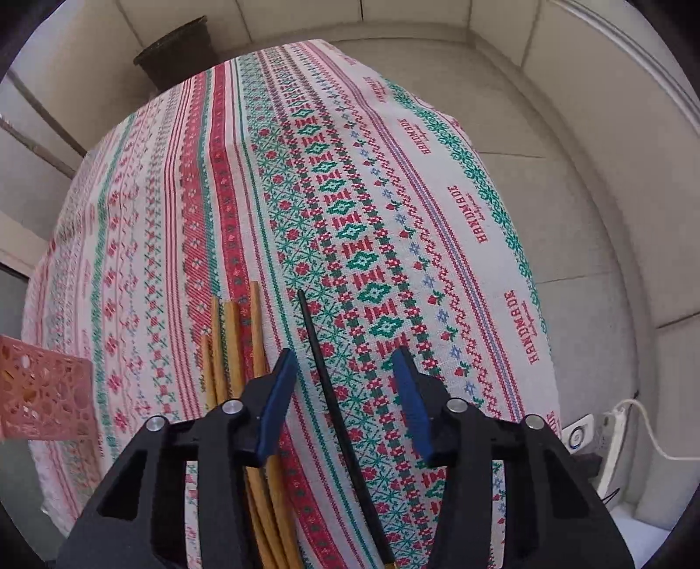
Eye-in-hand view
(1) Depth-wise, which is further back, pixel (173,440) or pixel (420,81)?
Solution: pixel (420,81)
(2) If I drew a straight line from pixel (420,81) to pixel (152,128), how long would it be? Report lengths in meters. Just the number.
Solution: 0.684
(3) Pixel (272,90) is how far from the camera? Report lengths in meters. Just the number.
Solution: 0.190
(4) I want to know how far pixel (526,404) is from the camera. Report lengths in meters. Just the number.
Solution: 0.106
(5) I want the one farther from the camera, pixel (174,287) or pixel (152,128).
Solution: pixel (152,128)
